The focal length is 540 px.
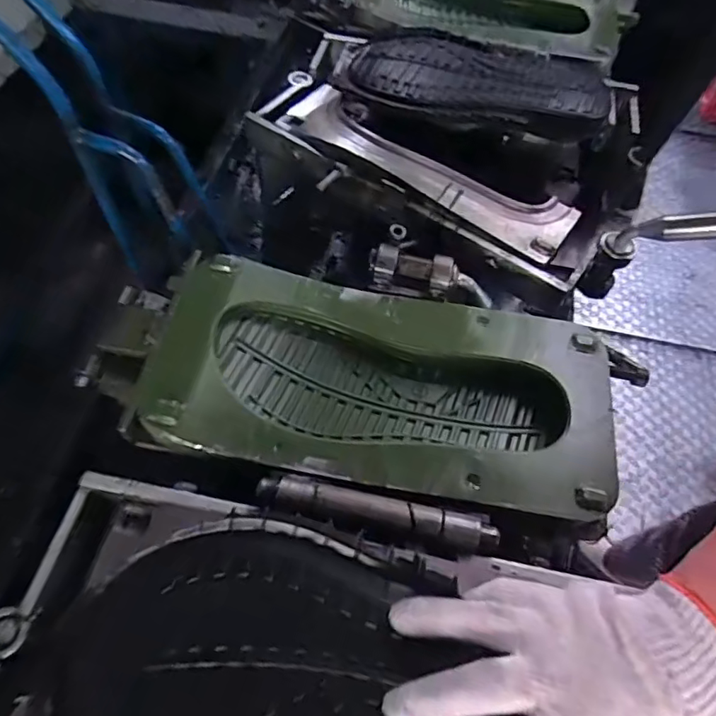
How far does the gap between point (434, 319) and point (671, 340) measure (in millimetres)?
1233

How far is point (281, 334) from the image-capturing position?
0.453 metres

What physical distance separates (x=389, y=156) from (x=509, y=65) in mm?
188

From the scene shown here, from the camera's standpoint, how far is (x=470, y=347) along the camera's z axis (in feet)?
1.425

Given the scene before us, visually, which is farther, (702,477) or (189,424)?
(702,477)

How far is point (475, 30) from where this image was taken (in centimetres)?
74.1

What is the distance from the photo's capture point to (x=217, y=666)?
0.285m

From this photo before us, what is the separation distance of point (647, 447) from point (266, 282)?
114.8 cm

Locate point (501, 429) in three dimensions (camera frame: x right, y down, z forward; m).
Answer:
(0.115, 0.058, 0.430)

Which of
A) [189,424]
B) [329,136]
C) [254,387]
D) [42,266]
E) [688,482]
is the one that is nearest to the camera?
[189,424]

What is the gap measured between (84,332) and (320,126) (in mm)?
1122

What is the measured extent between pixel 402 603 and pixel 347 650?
3.9cm

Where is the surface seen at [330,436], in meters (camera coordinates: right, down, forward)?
(-0.021, 0.061, 0.420)

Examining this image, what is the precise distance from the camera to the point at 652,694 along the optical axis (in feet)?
0.842

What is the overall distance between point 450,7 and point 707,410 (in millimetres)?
1103

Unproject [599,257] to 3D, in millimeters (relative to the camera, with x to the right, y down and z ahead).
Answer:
(236, -99, 525)

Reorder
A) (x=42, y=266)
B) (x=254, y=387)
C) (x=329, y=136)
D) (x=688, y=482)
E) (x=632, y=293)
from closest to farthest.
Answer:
(x=254, y=387) → (x=329, y=136) → (x=688, y=482) → (x=42, y=266) → (x=632, y=293)

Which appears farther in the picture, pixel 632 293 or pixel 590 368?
pixel 632 293

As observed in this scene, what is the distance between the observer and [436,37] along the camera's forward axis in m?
0.607

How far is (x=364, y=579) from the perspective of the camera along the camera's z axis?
1.032 ft

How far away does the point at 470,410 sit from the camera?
0.439m

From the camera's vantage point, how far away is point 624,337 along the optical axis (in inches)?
55.18

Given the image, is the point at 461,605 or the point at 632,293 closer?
the point at 461,605
